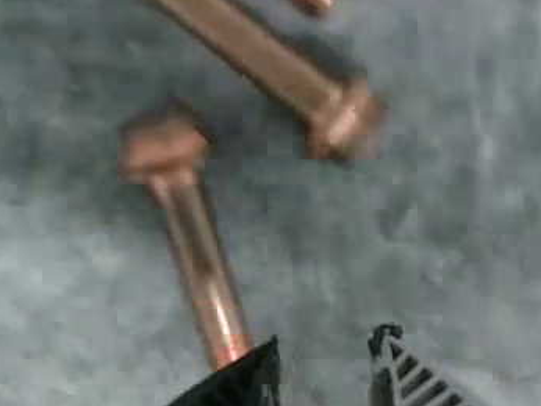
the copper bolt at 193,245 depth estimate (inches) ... 5.6
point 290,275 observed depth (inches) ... 5.9
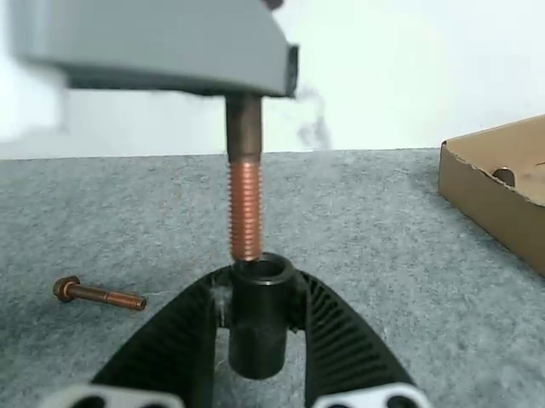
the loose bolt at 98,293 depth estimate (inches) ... 11.2
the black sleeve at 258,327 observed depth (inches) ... 4.2
